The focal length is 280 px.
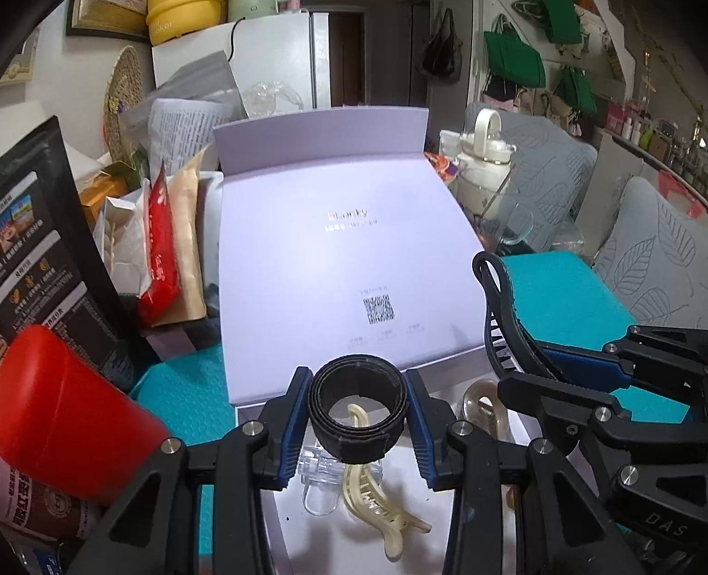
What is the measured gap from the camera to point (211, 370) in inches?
8.82

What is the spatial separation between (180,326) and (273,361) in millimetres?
117

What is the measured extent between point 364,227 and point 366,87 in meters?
3.658

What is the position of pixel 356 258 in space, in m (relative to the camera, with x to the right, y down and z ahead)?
(0.002, -0.022, 0.212)

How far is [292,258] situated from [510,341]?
0.159 meters

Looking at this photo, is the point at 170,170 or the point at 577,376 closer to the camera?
the point at 577,376

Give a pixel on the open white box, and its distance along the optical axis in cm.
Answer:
[520, 433], 18.4 cm

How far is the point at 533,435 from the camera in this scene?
0.175m

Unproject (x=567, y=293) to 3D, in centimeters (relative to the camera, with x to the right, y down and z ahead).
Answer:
(28.4, 0.4, 29.4)

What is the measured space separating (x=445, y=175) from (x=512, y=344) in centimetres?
29.4

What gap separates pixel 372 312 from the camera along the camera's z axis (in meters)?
0.192

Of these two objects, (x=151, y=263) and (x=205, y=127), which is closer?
(x=151, y=263)

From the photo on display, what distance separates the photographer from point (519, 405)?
0.094 m

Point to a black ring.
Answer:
(357, 404)

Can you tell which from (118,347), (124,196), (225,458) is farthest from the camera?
(124,196)

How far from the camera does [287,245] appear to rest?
0.213 m

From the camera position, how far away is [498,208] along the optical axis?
0.333 meters

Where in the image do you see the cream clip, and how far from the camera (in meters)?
(378, 500), 0.134 meters

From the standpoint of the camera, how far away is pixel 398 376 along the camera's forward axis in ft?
0.350

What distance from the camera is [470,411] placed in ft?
0.568
